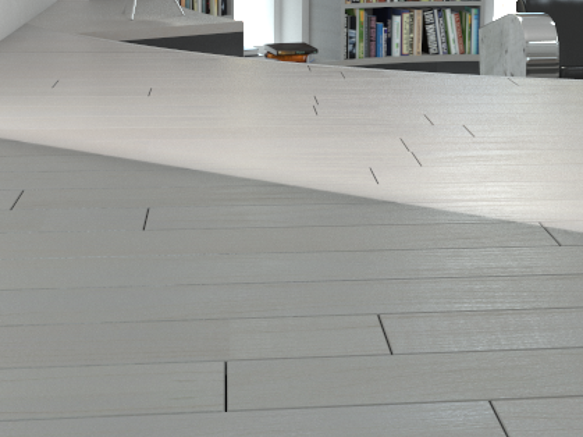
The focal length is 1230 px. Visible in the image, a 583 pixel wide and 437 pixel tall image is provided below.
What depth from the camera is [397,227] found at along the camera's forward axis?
6.19 feet

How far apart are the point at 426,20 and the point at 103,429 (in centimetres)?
650

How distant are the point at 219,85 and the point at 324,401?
1979 mm

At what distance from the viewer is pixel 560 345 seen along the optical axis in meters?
1.41

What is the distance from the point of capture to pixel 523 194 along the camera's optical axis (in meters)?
2.08

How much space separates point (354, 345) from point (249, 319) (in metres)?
0.15

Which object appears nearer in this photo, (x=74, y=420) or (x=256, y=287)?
(x=74, y=420)

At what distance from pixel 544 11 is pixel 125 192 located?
3.98 m

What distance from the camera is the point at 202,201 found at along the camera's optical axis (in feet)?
6.71

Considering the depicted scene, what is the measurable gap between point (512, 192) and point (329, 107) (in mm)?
857

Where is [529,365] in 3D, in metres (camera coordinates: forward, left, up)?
(1.36, -0.26, -0.16)

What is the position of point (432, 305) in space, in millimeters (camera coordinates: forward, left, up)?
(1547, -175, -107)

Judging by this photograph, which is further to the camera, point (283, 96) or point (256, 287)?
point (283, 96)

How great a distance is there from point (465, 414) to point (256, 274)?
497 millimetres

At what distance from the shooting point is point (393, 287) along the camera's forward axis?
5.30ft

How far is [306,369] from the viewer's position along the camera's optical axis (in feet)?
4.45

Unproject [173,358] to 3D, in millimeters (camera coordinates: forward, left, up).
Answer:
(1392, 127, -150)

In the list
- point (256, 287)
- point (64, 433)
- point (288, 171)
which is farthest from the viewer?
point (288, 171)

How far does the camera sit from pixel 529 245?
1.79 m

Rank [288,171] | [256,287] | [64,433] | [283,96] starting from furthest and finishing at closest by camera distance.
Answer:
[283,96] → [288,171] → [256,287] → [64,433]

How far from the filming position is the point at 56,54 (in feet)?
12.1

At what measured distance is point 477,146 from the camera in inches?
96.4
